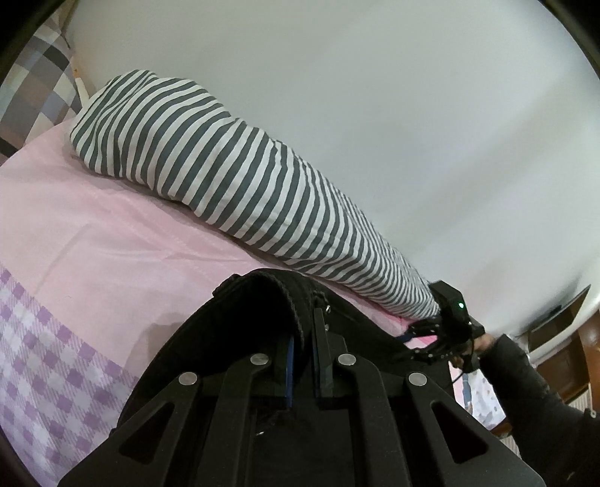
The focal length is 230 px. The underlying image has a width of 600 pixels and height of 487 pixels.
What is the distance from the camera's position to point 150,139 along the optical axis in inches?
6.80

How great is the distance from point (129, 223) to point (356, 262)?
286mm

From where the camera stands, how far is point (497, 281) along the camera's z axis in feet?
2.033

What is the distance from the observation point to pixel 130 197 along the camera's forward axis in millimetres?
196

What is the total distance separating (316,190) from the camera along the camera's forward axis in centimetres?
29.4

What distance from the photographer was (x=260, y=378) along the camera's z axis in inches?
2.67

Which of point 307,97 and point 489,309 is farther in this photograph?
point 489,309

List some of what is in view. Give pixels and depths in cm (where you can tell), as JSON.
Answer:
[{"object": "pink bed sheet", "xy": [94, 240]}, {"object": "long grey-and-white striped bolster", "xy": [244, 187], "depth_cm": 22.2}, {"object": "white wall", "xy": [375, 94], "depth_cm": 30.3}, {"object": "purple checked sheet", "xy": [49, 375]}, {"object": "checked pillow", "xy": [34, 86]}]

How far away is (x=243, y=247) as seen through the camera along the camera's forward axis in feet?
0.911

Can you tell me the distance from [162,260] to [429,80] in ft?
1.553

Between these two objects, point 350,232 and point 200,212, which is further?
point 350,232

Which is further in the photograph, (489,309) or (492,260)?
(489,309)

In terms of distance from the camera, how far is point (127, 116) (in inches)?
6.19

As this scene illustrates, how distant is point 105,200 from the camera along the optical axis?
0.572ft

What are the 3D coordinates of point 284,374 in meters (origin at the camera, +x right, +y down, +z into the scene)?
(-0.005, 0.040, 0.068)

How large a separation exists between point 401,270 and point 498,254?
44.3 centimetres

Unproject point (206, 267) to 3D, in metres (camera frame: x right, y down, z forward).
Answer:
(-0.100, 0.015, 0.233)

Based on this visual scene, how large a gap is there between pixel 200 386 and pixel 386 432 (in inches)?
2.24
